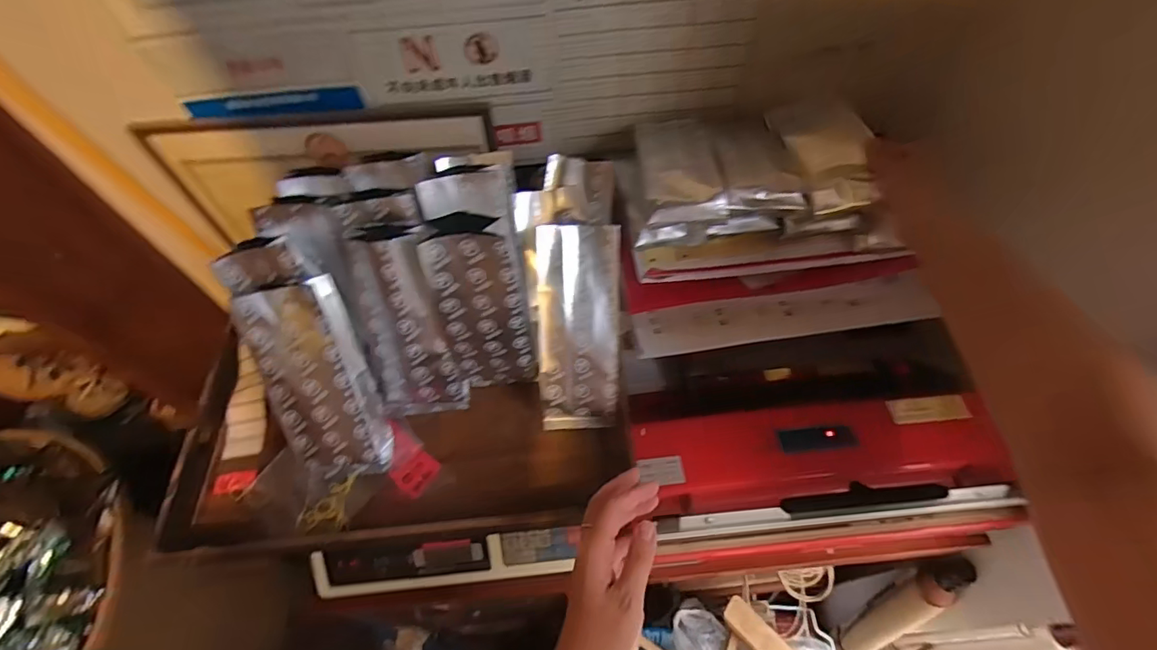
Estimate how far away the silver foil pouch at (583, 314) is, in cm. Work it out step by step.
Endpoints: (577, 224), (577, 428)
True size: about 20.8 cm
Size in pixels = 428 - 224 = 204 px
Focal length: about 510 px
Distance = focal length * true size / size in pixels = 510 * 20.8 / 204 = 52.0 cm
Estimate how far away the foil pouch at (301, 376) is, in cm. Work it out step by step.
Endpoints: (277, 286), (351, 474)
True size: about 19.6 cm
Size in pixels = sqrt((351 - 277)^2 + (474 - 286)^2) = 202 px
Distance = focal length * true size / size in pixels = 510 * 19.6 / 202 = 49.5 cm
